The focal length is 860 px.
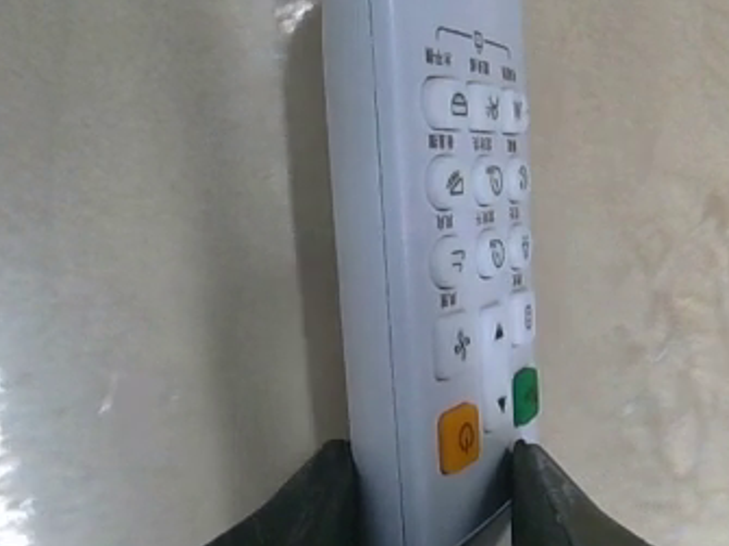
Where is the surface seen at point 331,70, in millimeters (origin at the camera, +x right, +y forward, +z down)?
(-4, 125, -28)

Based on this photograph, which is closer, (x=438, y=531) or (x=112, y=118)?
(x=438, y=531)

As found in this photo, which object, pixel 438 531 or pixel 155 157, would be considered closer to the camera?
pixel 438 531

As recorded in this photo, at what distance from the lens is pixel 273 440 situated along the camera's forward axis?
15.5cm

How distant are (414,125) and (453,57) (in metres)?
0.014

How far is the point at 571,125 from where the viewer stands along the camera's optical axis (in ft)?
0.527

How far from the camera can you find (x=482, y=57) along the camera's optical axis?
0.132m

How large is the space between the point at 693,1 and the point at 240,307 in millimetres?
103

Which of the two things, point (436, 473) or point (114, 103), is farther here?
point (114, 103)

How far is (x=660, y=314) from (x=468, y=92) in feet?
0.219

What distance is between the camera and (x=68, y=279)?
14.7 centimetres

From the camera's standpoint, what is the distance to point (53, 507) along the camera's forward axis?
0.490ft

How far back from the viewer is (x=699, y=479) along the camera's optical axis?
0.172m

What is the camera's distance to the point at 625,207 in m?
0.164

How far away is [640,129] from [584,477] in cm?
6.9

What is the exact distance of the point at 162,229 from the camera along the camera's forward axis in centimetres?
14.9

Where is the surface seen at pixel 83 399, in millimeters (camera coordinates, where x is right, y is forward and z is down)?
(-48, 149, 22)

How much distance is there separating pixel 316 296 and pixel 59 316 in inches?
1.69

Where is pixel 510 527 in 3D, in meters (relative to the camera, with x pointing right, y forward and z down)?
(0.025, 0.141, 0.043)

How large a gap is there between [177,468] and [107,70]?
0.068 m

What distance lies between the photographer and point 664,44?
0.163m
